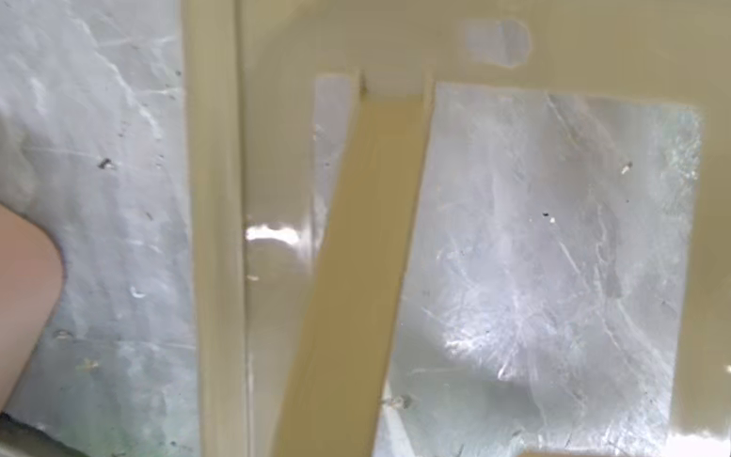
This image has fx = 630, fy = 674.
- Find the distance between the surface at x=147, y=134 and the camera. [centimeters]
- Roughly 24.2 centimeters.
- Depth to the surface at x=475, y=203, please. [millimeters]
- Around 215 millimeters.
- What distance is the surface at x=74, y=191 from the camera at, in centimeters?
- The surface at x=74, y=191 sits about 25.2 centimeters away.
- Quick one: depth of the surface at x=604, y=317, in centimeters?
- 20.9 centimeters.
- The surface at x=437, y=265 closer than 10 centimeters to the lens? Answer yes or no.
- No
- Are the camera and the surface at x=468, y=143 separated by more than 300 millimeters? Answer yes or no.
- No
